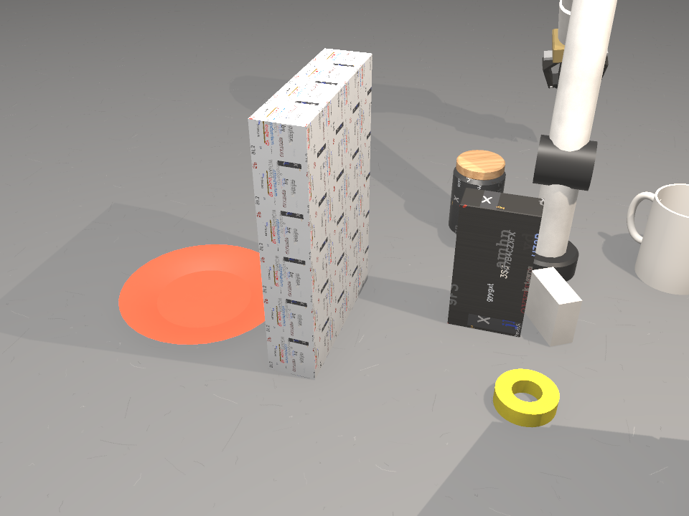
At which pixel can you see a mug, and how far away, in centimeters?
[664,239], 89.4 centimeters

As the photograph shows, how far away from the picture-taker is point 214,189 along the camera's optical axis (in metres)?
1.151

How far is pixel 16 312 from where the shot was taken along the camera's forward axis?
89.3 cm

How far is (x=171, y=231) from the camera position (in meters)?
1.049

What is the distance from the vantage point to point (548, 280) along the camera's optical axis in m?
0.838

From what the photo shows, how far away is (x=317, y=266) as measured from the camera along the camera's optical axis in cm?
72.6

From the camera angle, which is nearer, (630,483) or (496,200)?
(630,483)

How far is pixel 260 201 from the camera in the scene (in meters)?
0.682

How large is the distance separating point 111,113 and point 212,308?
0.681 metres

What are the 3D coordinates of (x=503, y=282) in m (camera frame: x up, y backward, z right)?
(-0.027, -0.816, 0.181)

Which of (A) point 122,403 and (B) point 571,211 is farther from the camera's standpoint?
(B) point 571,211

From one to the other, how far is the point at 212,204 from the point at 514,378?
0.560m

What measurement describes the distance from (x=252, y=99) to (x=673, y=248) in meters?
0.880

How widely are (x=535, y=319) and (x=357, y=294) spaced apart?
221 millimetres

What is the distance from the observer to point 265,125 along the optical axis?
2.078 ft

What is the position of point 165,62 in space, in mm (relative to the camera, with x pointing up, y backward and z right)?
(449, -1640, -411)

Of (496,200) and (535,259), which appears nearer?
(496,200)

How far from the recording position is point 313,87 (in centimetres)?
69.6
